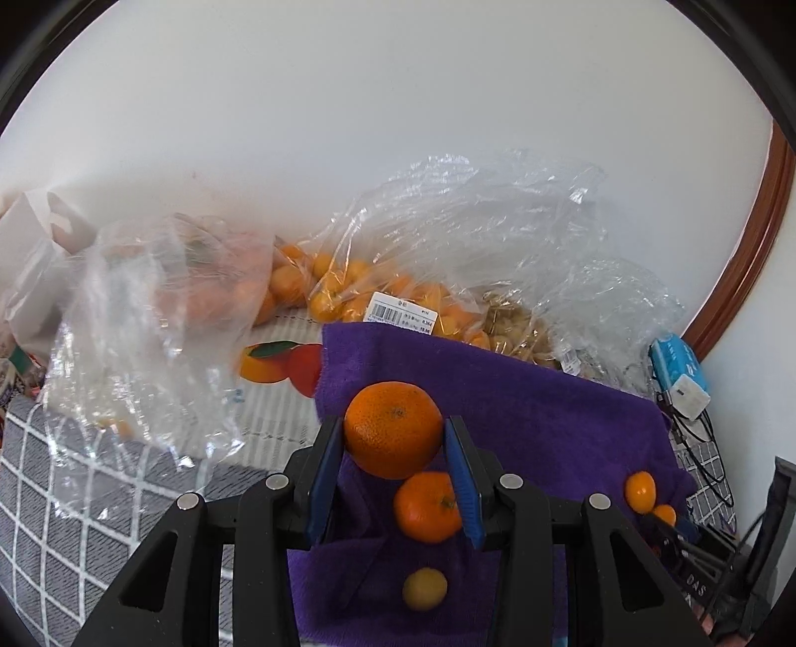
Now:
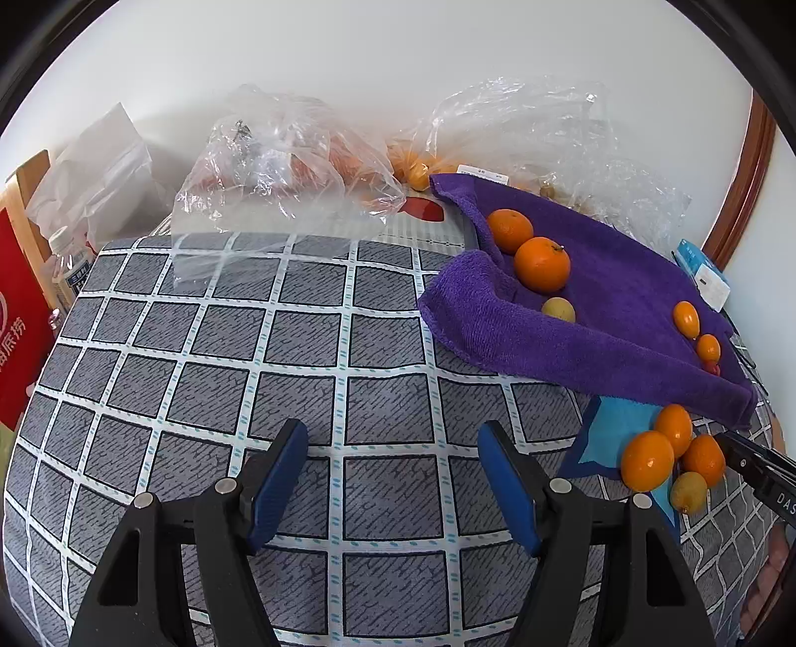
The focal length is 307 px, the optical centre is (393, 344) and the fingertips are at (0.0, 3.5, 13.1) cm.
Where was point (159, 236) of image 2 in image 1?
[44, 412]
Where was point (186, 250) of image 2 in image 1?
[62, 448]
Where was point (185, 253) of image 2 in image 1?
[62, 451]
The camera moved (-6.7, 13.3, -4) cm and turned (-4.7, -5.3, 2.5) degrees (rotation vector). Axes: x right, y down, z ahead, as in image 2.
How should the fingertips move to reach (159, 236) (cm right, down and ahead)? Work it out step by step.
Same point in image 1: (44, 412)
Lens distortion: too large to triangulate
Depth by eye ≈ 16.9 cm
Right of the camera ≈ -17.4 cm
Down from the camera ≈ -8.1 cm
From the fingertips = (right, down, depth) - fingertips = (-17.4, -8.1, 16.9) - (0.0, 3.5, 13.1) = (-17.4, -11.6, 3.8) cm
Between the fingers? no
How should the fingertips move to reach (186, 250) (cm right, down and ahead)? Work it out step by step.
Same point in image 1: (62, 448)
Lens distortion: too large to triangulate
Depth by eye ≈ 16.6 cm
Right of the camera ≈ -14.0 cm
Down from the camera ≈ -6.4 cm
From the fingertips = (right, down, depth) - fingertips = (-14.0, -6.4, 16.6) - (0.0, 3.5, 13.1) = (-14.0, -9.9, 3.5) cm
Between the fingers? no
